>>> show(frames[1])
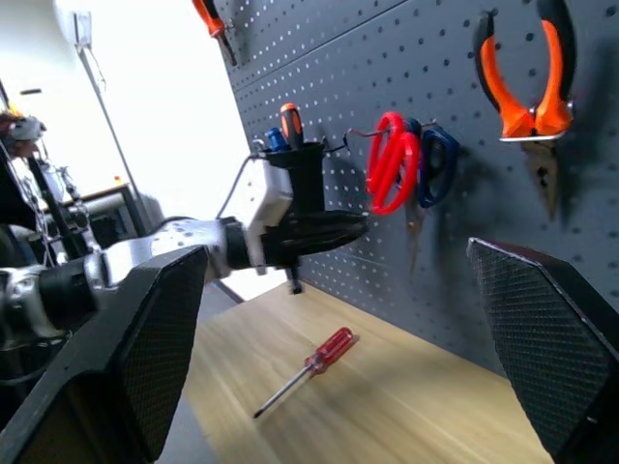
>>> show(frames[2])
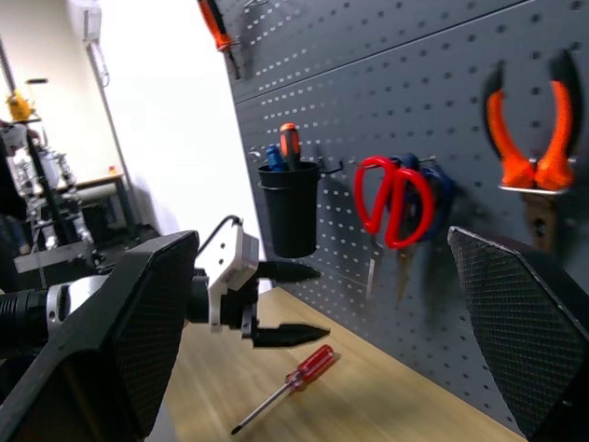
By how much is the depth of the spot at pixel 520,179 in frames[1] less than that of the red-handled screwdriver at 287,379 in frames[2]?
0.183 m
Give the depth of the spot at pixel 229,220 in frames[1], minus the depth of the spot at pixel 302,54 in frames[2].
-0.101 m
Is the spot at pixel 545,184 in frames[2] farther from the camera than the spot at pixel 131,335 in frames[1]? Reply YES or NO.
YES
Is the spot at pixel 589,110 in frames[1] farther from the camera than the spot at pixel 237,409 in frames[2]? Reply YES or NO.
NO
